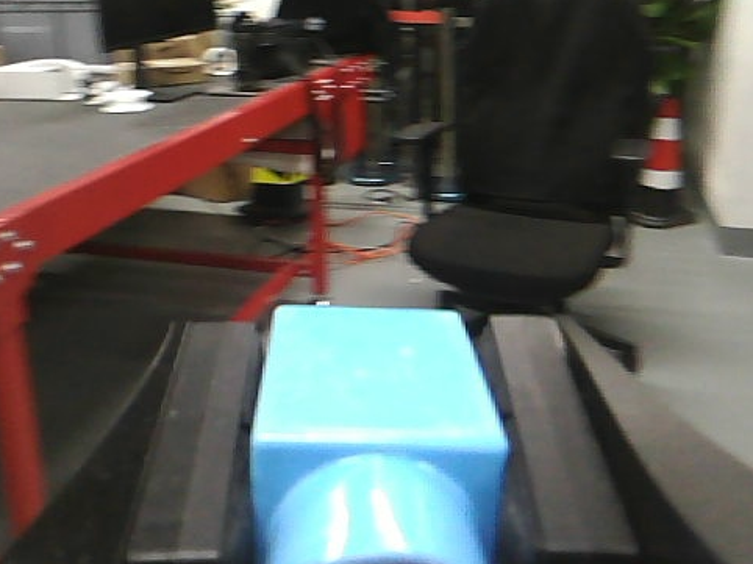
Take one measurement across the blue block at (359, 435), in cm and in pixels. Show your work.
Physical size: about 2.8 cm
Opposite edges: (250, 435), (508, 435)
Size in pixels = 508 - 250 = 258 px
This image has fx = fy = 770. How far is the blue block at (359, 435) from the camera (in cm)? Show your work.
Distance = focal length * physical size / size in pixels = 770 * 2.8 / 258 = 8.4 cm
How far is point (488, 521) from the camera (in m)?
0.086
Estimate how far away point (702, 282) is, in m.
2.488
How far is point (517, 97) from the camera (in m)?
2.125
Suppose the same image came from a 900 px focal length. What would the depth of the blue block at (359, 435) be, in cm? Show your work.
Distance = focal length * physical size / size in pixels = 900 * 2.8 / 258 = 9.8 cm
